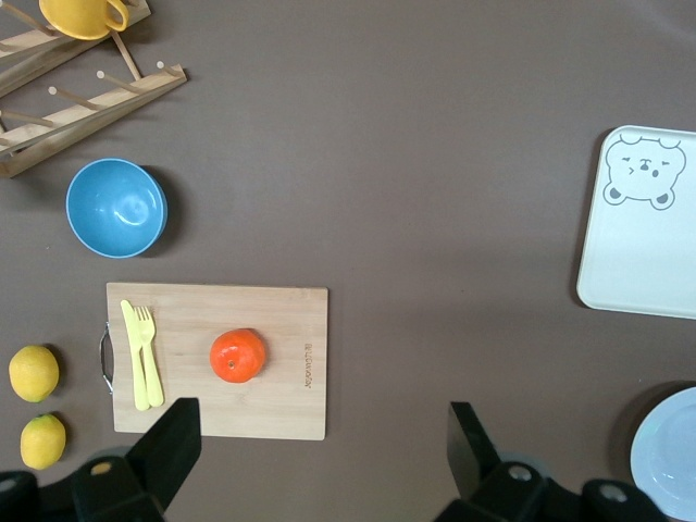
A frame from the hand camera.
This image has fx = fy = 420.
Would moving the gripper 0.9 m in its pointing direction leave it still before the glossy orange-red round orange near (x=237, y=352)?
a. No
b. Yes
a
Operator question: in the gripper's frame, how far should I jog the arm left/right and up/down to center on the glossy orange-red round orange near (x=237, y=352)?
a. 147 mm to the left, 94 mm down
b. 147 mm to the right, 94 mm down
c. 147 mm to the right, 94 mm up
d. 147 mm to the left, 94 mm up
a
